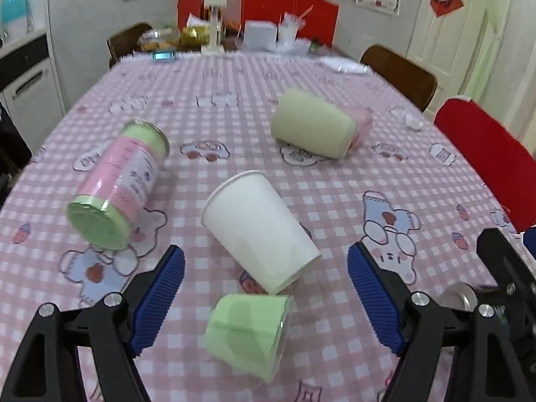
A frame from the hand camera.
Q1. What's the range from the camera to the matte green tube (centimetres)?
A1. Around 31.3 centimetres

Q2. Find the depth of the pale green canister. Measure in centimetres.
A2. Around 12.5 centimetres

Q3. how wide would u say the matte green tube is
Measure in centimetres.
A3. Around 7.2 centimetres

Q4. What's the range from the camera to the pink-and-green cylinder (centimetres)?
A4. Around 19.4 centimetres

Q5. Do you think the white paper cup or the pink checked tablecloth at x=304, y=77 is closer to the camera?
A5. The white paper cup

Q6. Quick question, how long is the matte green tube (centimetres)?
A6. Around 10.4 centimetres

